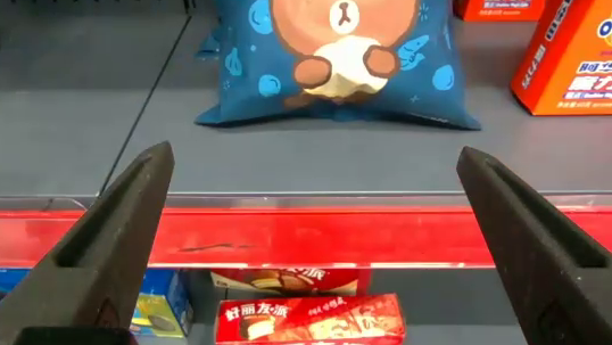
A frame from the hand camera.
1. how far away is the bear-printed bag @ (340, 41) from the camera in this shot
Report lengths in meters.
Roughly 0.226 m from the viewpoint.
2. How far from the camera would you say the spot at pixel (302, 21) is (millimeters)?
I'd estimate 222 mm.
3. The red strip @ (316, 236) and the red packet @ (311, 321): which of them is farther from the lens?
My answer is the red packet.
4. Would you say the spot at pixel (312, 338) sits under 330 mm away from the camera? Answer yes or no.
No.
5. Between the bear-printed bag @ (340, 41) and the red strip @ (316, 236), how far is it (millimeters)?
About 120 mm apart.
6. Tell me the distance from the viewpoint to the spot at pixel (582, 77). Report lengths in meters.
I'd say 0.270 m.
